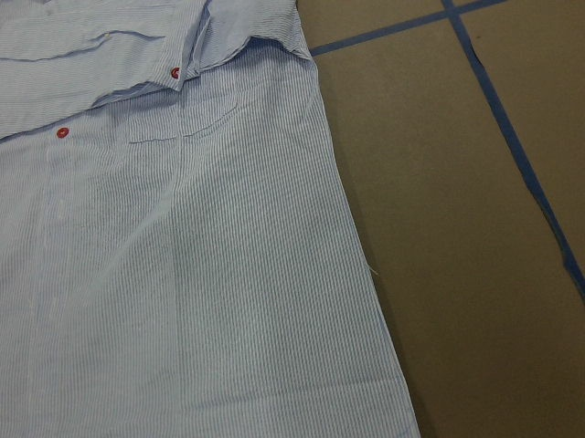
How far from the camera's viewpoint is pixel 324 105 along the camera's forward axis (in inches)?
15.49

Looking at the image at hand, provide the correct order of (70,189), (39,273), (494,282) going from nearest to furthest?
1. (494,282)
2. (39,273)
3. (70,189)

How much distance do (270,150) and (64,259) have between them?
20.8 centimetres

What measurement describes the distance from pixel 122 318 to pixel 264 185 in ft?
0.530

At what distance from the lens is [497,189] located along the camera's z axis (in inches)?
13.16

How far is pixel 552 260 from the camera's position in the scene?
1.009 feet

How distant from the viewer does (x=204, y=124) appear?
1.340 feet

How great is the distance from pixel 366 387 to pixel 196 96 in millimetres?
310

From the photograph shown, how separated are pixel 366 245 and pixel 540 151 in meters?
0.159

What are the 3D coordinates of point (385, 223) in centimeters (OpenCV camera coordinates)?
(7.4, 0.4, 34.0)

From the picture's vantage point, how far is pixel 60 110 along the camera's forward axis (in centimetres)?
44.6

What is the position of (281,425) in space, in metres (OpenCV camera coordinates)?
(-0.009, 0.146, 0.296)

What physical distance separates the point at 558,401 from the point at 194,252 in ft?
0.934

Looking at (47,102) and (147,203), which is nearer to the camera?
(147,203)

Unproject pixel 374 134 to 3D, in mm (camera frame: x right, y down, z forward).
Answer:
(71, -73, 372)

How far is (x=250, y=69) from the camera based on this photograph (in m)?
0.420

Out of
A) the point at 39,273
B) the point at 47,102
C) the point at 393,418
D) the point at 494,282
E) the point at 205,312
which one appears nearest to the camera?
the point at 393,418

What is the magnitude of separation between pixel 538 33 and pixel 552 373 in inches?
11.52

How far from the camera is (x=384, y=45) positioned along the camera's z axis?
0.406m

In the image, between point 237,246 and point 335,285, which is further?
point 237,246

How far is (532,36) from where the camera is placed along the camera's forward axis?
0.380 meters

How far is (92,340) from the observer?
0.344 metres

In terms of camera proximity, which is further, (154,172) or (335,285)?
(154,172)
